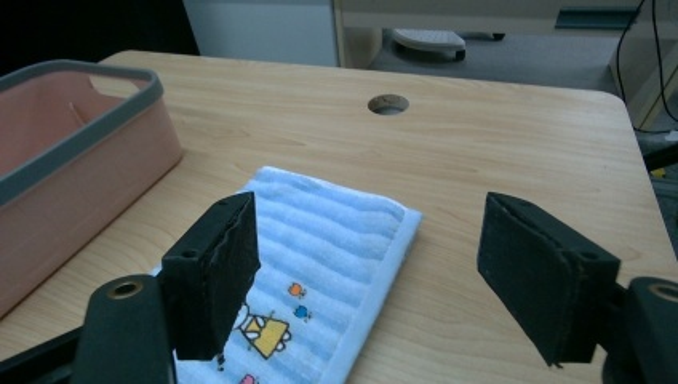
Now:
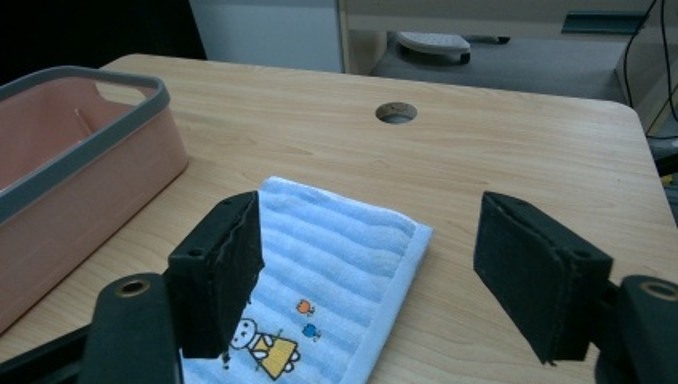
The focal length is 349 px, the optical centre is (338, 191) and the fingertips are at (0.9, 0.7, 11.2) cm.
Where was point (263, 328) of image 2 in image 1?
[255, 310]
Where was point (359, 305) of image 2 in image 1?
[349, 287]
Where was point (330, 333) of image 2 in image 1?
[320, 314]
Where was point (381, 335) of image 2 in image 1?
[370, 315]
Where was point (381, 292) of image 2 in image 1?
[371, 274]
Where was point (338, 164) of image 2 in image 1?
[330, 154]
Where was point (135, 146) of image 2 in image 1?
[128, 137]
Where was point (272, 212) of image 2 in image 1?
[265, 200]
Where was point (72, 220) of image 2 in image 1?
[67, 209]
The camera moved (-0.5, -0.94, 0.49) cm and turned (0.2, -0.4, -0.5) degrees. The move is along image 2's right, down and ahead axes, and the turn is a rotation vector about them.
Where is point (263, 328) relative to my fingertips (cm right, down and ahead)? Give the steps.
Match in image 1: (255, 310)
Lens distortion: small
Without the rotation = (255, 310) rotated by (-0.2, 0.4, 0.5) degrees = (256, 310)
Disparity in y = 310 - 328 = -18 px
Pixels from centre = 310 - 191 = 119 px
Depth = (focal length * move down - pixels from centre * move ahead) / disparity = (349 * (-0.94) - 119 * 0.49) / (-18) = (-328.06 - 58.31) / (-18) = -386.37 / (-18) = 21.5 cm
Right of the camera = (x - centre x) * depth / focal length = (263 - 338) * 21.5 / 349 = -4.6 cm
Down from the camera = (y - centre y) * depth / focal length = (328 - 191) * 21.5 / 349 = 8.4 cm
Offset = (right, down, depth) - fingertips = (-4.6, 8.4, 21.5) - (0.9, 0.7, 11.2) = (-5.5, 7.7, 10.3) cm
Would the fingertips close on that exact spot? no
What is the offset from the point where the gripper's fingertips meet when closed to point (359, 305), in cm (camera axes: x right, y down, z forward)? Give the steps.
Match in image 1: (349, 287)
Lens distortion: small
Without the rotation = (349, 287) rotated by (-0.2, 0.4, 0.5) degrees = (351, 288)
Disparity in y = 288 - 305 = -17 px
Pixels from centre = 288 - 191 = 97 px
Depth = (focal length * move down - pixels from centre * move ahead) / disparity = (349 * (-0.94) - 97 * 0.49) / (-17) = (-328.06 - 47.53) / (-17) = -375.59 / (-17) = 22.1 cm
Right of the camera = (x - centre x) * depth / focal length = (359 - 338) * 22.1 / 349 = 1.3 cm
Down from the camera = (y - centre y) * depth / focal length = (305 - 191) * 22.1 / 349 = 7.2 cm
Offset = (right, down, depth) - fingertips = (1.3, 7.2, 22.1) - (0.9, 0.7, 11.2) = (0.4, 6.5, 10.9) cm
Would the fingertips close on that exact spot? no
